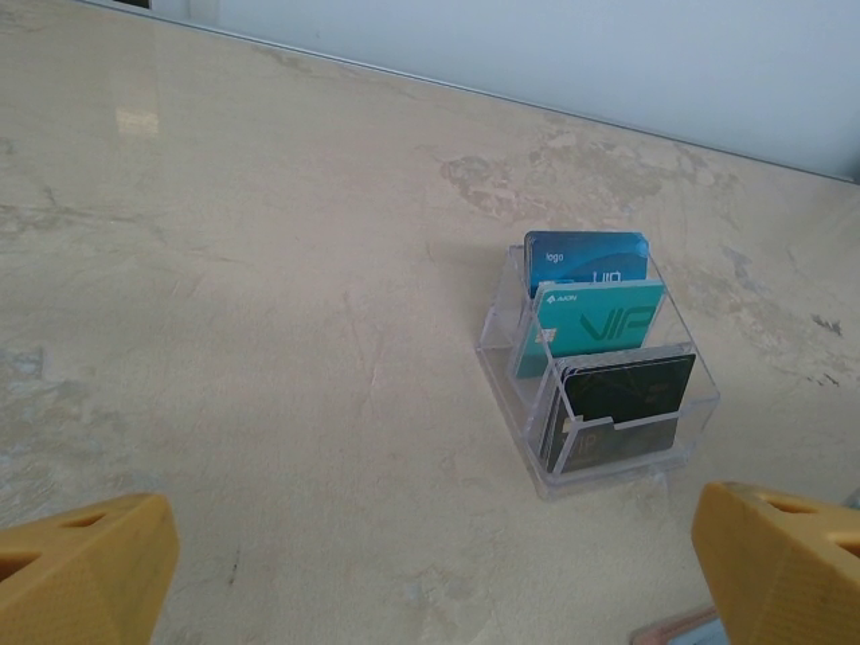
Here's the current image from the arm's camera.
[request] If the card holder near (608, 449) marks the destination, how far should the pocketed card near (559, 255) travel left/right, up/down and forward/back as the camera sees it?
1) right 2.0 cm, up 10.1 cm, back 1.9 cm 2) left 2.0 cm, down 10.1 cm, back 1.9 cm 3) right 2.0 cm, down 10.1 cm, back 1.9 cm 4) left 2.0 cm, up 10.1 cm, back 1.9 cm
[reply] 3
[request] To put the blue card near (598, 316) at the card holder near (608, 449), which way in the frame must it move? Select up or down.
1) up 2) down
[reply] 2
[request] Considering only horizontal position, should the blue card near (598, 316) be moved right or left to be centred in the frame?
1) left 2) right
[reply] 1
